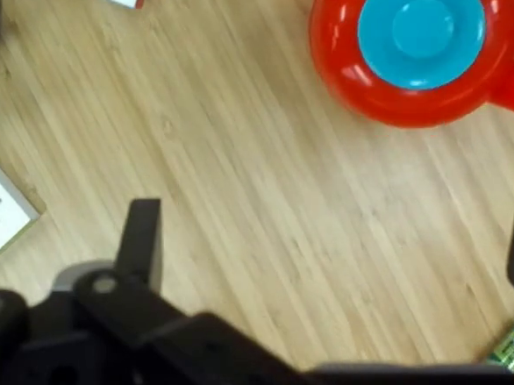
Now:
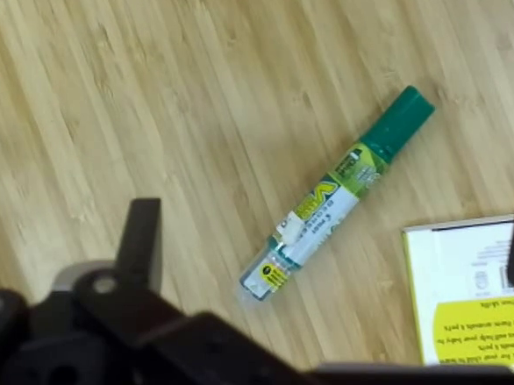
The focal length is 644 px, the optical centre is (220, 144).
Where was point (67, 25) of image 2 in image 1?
[262, 239]
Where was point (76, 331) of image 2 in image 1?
on the gripper
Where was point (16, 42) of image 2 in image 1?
[221, 253]
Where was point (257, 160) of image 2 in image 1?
[428, 338]
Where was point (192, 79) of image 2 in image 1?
[368, 277]
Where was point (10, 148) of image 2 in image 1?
hidden
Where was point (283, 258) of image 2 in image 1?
out of view
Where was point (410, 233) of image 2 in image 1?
out of view
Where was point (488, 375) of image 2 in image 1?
on the gripper
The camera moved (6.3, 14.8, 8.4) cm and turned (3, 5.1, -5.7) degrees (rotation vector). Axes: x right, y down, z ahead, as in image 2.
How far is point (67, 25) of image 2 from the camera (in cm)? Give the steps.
In image 1: (262, 239)
Lens distortion: small
Corrected for the turn = (262, 239) rotated by (-3, -5.1, 5.7) degrees = (193, 274)
Disparity in y = 274 - 25 = 249 px
Pixels from centre = 274 - 144 = 130 px
Depth = (focal length * move down - pixels from centre * move ahead) / disparity = (644 * 14.8 - 130 * 8.4) / 249 = (9531.2 - 1092) / 249 = 8439.2 / 249 = 33.9 cm
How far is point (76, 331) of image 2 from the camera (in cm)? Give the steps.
In image 1: it moves with the camera, so can't triangulate
Depth by eye: about 11.2 cm
